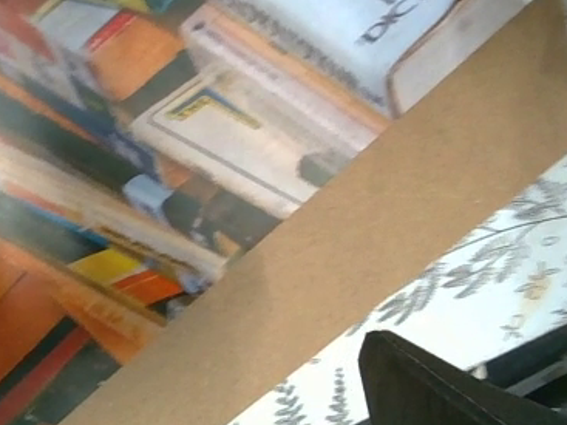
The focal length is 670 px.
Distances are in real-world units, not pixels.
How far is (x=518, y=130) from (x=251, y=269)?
4.04 inches

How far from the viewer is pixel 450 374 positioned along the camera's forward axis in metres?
0.117

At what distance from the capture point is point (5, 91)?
138 mm

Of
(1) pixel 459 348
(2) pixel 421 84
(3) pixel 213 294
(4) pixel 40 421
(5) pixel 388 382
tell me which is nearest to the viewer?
(5) pixel 388 382

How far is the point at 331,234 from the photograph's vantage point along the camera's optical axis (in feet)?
0.633

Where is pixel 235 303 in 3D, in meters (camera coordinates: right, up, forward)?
(-0.013, -0.025, 0.180)

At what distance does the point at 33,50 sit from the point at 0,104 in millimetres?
14

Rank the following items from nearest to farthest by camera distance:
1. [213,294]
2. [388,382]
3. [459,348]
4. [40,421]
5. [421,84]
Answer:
[388,382], [40,421], [213,294], [421,84], [459,348]

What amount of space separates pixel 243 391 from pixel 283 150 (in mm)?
69

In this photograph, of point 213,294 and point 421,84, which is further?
point 421,84

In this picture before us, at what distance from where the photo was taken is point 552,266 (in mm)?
252

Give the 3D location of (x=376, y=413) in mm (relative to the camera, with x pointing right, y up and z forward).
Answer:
(19, -42, 142)

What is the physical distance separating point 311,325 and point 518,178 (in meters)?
0.088

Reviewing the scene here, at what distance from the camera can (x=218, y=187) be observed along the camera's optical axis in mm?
170

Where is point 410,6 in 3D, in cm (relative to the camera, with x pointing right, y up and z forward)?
(3.3, 5.6, 19.2)

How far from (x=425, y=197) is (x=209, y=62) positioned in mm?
83

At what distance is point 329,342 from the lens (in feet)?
0.657

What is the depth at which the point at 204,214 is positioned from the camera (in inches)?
6.68

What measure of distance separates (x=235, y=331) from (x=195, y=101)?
63 mm

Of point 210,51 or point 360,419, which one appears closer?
point 210,51

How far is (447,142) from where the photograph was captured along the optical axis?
21.0cm

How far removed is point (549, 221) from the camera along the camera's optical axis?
246mm
